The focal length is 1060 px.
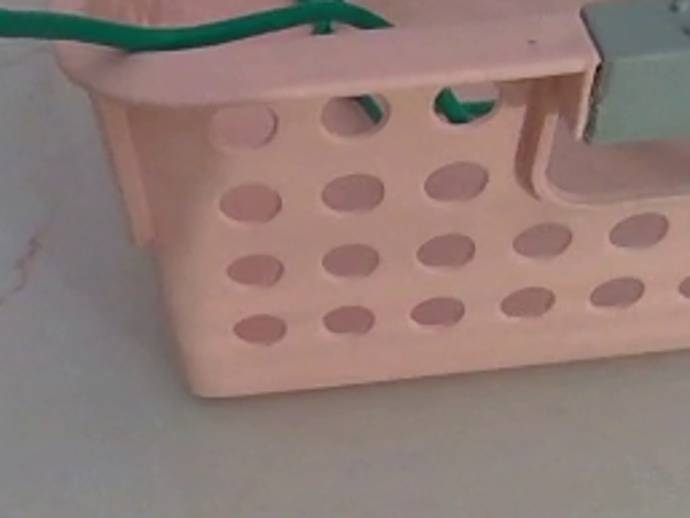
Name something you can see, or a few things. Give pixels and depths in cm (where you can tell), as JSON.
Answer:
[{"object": "green cable", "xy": [326, 20]}, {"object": "pink basket", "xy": [492, 318], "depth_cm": 17.7}]

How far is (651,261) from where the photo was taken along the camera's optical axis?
17.0 centimetres

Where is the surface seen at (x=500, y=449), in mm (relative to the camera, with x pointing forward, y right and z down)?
(188, 26, 33)

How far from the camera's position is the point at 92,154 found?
240 mm

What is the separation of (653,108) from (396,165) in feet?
0.10

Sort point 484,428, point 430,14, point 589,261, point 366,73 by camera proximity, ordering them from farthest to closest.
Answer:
point 430,14 > point 484,428 > point 589,261 > point 366,73

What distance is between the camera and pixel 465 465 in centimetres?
18.6

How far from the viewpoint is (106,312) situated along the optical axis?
0.681 ft

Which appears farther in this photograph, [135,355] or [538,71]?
[135,355]

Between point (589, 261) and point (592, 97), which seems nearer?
point (592, 97)

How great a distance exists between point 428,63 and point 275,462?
8.6cm

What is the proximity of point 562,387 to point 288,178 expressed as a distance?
78 mm

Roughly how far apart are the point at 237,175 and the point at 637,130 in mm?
50

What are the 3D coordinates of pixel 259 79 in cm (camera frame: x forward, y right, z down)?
(12.7, -1.0, -2.2)

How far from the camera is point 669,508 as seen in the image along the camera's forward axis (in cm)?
18.1

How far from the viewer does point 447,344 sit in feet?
0.60

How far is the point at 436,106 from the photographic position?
0.14 meters

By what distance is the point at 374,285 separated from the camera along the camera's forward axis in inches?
6.52
